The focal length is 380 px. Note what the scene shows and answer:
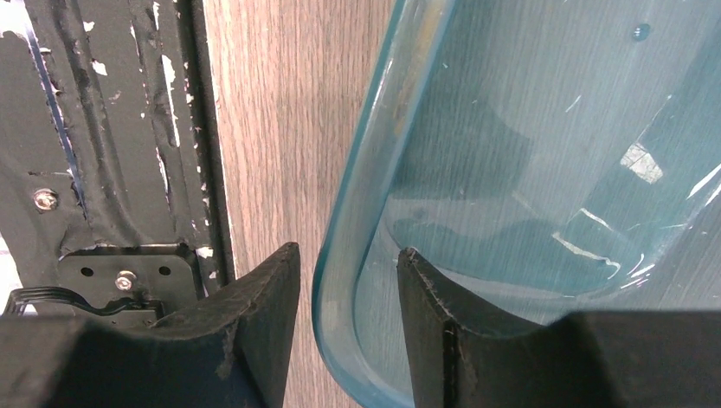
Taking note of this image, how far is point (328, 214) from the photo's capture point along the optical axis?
205 mm

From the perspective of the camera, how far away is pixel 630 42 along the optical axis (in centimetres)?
17.8

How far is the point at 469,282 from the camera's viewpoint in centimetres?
23.7

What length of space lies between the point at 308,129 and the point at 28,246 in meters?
0.161

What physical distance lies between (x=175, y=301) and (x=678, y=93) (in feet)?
0.958

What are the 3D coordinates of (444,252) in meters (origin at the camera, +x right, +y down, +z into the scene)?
(0.050, 0.029, 0.224)

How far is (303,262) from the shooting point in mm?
219

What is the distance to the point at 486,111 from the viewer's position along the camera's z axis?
187 millimetres

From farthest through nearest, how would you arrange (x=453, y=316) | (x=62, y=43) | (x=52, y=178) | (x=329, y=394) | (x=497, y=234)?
(x=329, y=394) → (x=497, y=234) → (x=52, y=178) → (x=62, y=43) → (x=453, y=316)

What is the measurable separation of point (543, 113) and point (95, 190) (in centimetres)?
22.8

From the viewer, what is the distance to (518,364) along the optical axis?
47 millimetres

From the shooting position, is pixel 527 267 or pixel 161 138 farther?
pixel 527 267

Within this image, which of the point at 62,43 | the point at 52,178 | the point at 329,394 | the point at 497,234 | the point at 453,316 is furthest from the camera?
the point at 329,394

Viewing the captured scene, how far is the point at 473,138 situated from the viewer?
0.193 m

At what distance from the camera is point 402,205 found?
0.678 feet

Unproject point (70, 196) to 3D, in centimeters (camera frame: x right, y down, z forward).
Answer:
(-14.4, -0.4, 18.2)

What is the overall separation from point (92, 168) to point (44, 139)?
0.072ft

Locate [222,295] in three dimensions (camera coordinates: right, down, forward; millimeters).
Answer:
(-34, 22, 91)

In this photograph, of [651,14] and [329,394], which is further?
[329,394]

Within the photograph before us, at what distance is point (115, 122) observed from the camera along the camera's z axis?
17.1 cm

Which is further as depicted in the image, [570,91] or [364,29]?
[570,91]

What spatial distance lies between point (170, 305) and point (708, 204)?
325 millimetres

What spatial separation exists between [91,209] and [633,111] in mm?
283
